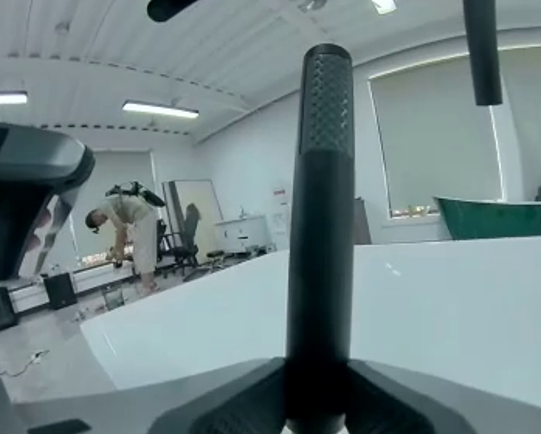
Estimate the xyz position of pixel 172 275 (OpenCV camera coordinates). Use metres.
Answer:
(-1.850, 1.049, 4.263)

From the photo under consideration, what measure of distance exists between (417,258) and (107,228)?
5.40m

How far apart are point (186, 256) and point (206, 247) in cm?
100.7

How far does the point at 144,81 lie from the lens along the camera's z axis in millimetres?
3060

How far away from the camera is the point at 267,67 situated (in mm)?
3441

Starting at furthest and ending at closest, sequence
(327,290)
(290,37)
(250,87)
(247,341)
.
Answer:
(250,87), (290,37), (247,341), (327,290)

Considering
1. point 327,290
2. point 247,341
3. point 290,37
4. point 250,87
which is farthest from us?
point 250,87

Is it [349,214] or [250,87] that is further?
[250,87]

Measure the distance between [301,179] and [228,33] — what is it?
3397 mm

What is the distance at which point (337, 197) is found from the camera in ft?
0.37

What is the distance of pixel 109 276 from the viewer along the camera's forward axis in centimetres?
420.7

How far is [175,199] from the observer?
16.666ft

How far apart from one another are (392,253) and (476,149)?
317.5 cm

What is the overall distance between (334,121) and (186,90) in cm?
419.1

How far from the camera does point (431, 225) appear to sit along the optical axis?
2862mm

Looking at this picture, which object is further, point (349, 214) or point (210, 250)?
point (210, 250)

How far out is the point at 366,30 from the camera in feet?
8.49

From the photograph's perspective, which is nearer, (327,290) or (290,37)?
(327,290)

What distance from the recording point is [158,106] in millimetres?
3382

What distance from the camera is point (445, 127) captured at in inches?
105.65

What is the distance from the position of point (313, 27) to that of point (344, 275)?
338.3cm

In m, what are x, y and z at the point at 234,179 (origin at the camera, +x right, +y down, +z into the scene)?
(-0.788, -0.836, 5.226)

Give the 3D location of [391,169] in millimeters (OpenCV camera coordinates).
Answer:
(1829, -767, 3286)
